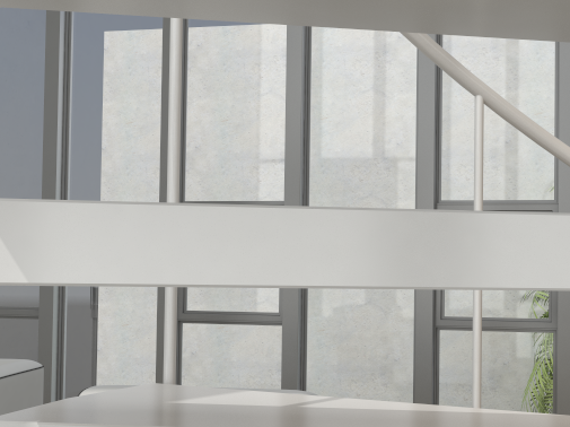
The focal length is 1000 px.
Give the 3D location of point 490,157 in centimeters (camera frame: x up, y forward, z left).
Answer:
(37, 653, -135)

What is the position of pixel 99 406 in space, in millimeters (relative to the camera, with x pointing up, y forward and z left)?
(-213, 1123, 204)

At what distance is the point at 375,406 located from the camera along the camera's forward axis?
1.13 m

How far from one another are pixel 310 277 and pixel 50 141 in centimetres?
688

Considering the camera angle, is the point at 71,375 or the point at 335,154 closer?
the point at 335,154

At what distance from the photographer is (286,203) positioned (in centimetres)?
681

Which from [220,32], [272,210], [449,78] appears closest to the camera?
[272,210]

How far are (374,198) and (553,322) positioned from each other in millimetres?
1446

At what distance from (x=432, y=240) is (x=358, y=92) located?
20.2 feet

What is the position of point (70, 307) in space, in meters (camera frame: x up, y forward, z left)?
(-0.68, 7.37, 1.55)

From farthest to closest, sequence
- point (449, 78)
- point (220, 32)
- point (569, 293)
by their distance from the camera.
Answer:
point (220, 32)
point (449, 78)
point (569, 293)

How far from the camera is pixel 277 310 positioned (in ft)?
22.7

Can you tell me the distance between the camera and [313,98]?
22.7 ft

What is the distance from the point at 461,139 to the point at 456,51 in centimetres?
59

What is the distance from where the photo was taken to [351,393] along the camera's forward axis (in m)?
6.72

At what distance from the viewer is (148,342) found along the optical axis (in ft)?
23.6

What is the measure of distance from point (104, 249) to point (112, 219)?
2 centimetres

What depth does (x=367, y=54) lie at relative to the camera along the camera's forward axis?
22.4 ft

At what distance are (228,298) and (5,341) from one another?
1.77 metres

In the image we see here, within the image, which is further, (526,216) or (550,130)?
(550,130)

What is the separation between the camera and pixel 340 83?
6.87m

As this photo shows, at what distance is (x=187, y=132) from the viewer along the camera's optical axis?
7.18m

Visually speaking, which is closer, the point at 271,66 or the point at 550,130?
the point at 550,130
